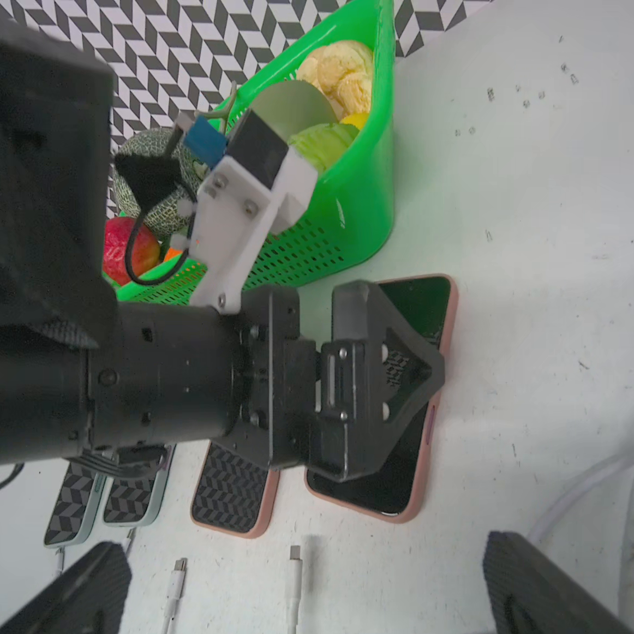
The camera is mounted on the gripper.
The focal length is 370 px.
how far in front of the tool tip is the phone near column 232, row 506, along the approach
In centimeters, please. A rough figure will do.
11 cm

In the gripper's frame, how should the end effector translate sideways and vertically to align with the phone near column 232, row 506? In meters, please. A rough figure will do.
left by 0.03 m, down by 0.12 m

